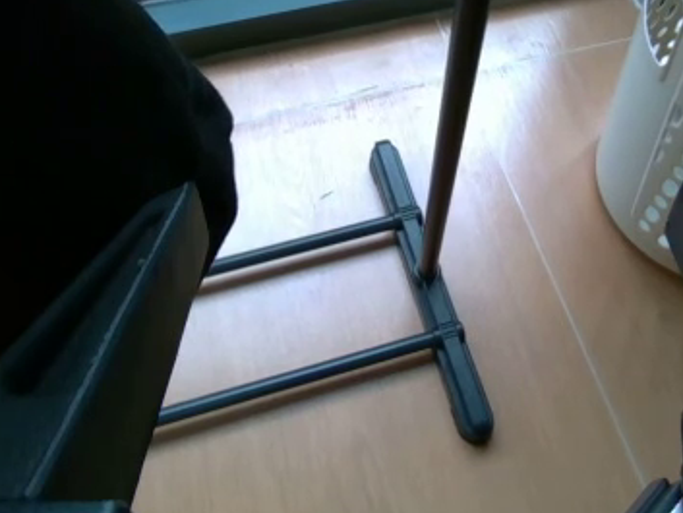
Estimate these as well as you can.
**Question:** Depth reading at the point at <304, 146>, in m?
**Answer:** About 0.915 meters.

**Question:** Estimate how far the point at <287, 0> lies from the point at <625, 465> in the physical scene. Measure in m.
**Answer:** About 0.795 meters.

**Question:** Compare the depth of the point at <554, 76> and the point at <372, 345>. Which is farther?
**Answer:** The point at <554, 76>.

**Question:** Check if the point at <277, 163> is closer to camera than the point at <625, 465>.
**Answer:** No.

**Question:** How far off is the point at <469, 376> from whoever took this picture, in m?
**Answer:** About 0.714 meters.

